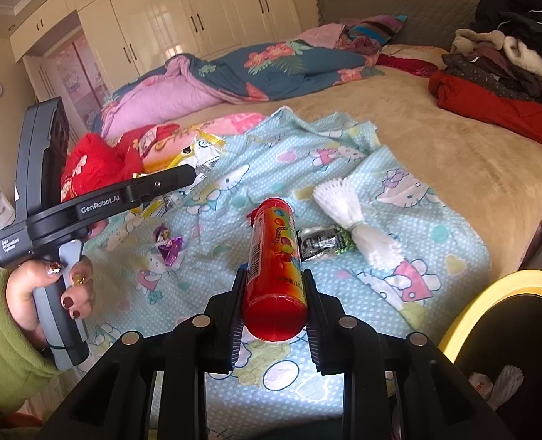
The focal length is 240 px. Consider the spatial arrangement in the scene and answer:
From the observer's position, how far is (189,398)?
0.150ft

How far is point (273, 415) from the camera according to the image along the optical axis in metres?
0.17

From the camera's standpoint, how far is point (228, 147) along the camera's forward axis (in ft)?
1.56

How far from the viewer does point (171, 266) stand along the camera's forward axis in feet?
1.06

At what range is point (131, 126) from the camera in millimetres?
989

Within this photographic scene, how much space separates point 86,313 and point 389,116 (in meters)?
0.68

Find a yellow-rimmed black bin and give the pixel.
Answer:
[507,285]

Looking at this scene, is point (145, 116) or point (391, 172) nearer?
point (391, 172)

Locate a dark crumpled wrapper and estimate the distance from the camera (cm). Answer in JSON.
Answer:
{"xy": [324, 241], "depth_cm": 26.4}

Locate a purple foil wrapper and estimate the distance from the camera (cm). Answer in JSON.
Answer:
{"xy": [168, 245], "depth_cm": 34.3}

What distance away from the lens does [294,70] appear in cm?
75.9

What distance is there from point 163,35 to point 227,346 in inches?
114.98

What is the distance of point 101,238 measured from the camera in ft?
1.44

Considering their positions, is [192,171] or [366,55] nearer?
[192,171]

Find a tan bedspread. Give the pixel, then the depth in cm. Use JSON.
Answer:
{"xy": [450, 150], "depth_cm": 35.3}

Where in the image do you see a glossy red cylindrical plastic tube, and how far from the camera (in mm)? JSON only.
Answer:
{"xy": [274, 266], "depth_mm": 99}

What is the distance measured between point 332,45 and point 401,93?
53.1cm

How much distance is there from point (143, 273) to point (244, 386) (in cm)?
23.6

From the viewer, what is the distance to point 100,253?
0.39m

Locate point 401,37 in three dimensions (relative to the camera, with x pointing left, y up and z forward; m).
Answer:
(-0.794, 1.115, 0.953)

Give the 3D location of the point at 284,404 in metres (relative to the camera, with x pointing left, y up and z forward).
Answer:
(-0.012, -0.172, 0.170)

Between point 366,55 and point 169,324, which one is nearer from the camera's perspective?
point 169,324
